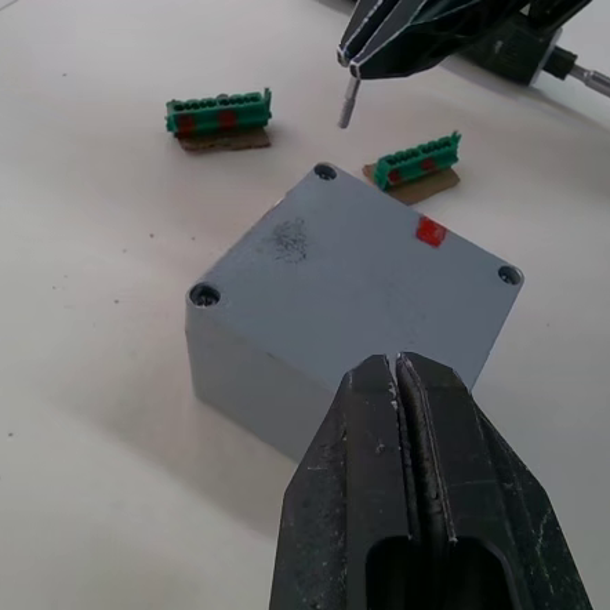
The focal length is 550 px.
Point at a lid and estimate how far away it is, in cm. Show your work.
Location: (363, 276)
Edges: (248, 231), (483, 365)
Span in pixels = √((483 - 248)² + (365 - 231)²) = 271 px
Actual span ≈ 7.5 cm
Distance = focal length · actual span / span in pixels = 550 · 7.5 / 271 = 15.2 cm
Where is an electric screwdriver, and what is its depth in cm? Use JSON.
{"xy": [602, 86], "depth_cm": 32.3}
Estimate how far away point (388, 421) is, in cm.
7.1
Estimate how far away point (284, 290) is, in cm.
14.5
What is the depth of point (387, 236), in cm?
16.4
